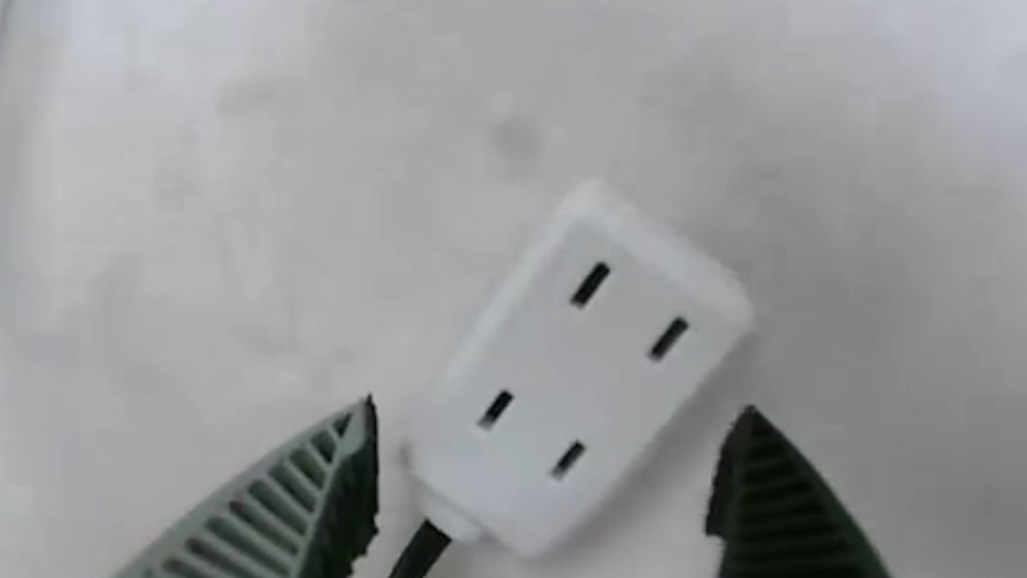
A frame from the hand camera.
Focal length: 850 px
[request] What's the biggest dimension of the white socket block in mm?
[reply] roughly 63 millimeters
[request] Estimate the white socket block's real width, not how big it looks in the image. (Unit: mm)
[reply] roughly 33 millimeters
